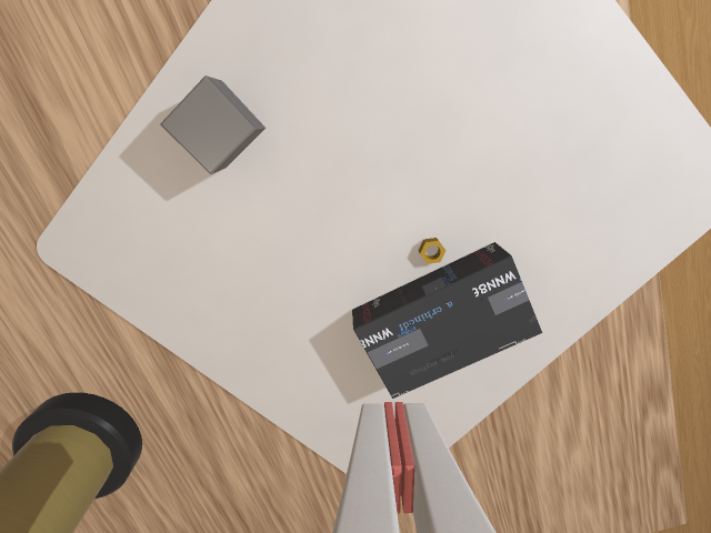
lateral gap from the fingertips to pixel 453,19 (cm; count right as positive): 5.1
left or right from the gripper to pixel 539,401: right
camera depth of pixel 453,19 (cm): 26.4
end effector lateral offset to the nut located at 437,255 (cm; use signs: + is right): 4.9
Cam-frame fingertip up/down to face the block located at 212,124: up
